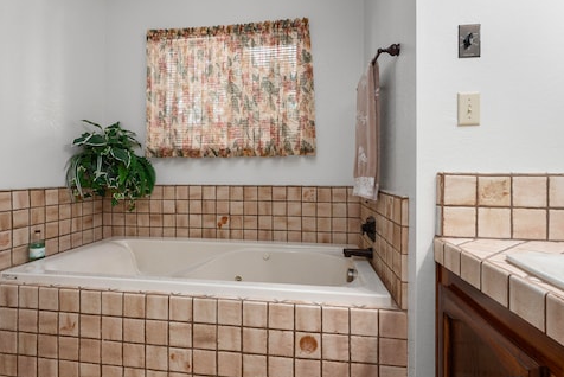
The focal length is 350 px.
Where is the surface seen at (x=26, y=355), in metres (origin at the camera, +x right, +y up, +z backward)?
(-1.20, -0.78, -1.57)

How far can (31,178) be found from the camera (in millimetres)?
1960

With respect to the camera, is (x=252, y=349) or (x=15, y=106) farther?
(x=15, y=106)

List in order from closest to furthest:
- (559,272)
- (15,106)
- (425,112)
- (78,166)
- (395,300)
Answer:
(559,272)
(425,112)
(395,300)
(15,106)
(78,166)

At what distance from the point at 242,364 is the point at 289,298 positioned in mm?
343

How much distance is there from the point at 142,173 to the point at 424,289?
1.90m

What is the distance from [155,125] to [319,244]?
1470 millimetres

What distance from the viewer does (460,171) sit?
1.22m

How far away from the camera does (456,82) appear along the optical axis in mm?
1212

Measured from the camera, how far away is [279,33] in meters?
2.39

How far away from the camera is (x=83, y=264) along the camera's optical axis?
2.04 metres

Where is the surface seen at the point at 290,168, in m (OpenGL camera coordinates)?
(0.06, 0.14, -2.47)

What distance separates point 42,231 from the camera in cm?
200

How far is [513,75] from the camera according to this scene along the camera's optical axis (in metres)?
1.19

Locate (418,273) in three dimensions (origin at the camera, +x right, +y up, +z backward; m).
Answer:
(0.48, -0.30, -1.27)

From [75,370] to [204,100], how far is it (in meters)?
1.78

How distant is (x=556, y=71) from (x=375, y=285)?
1014 mm

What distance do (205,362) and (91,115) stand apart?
1947 mm

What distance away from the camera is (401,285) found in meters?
1.36

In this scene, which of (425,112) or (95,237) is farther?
(95,237)

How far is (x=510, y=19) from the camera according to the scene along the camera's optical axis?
1.19 m

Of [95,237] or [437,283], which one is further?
[95,237]

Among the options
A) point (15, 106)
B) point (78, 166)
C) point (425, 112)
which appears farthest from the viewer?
point (78, 166)
